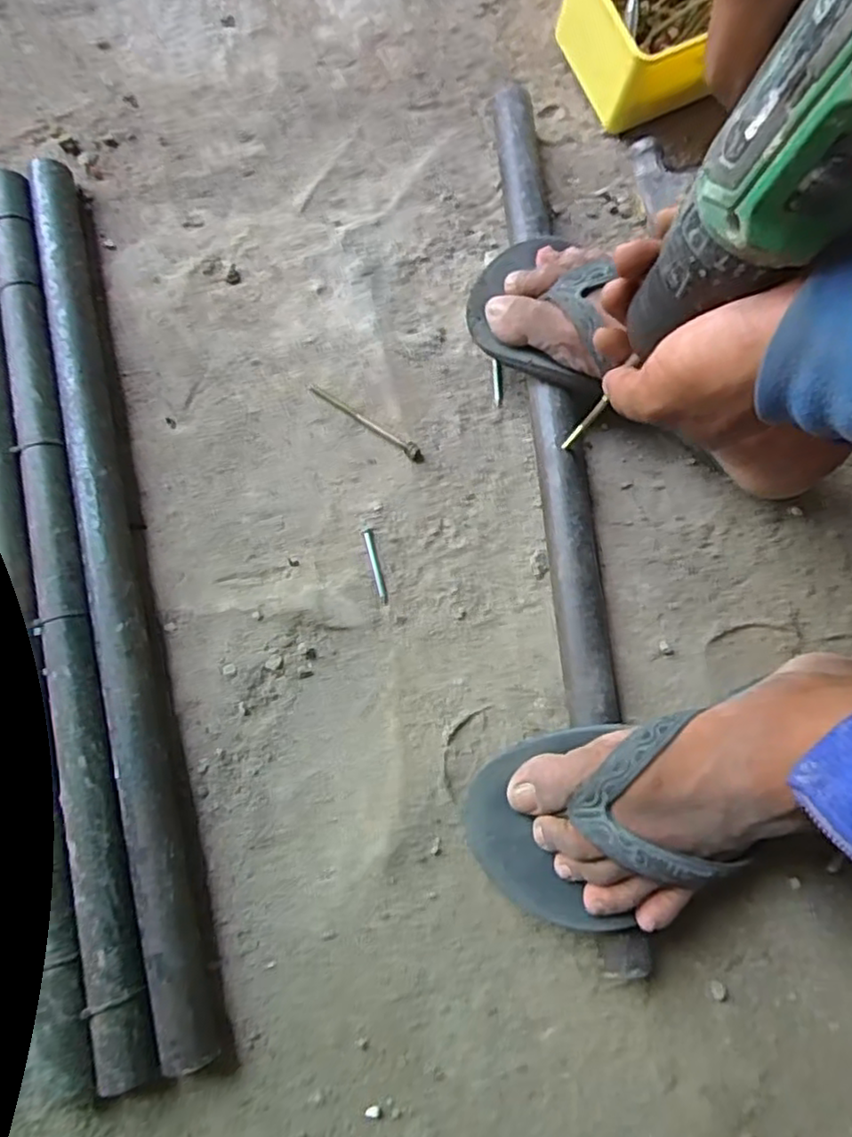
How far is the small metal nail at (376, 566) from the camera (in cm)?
44.2
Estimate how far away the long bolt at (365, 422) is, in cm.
46.3
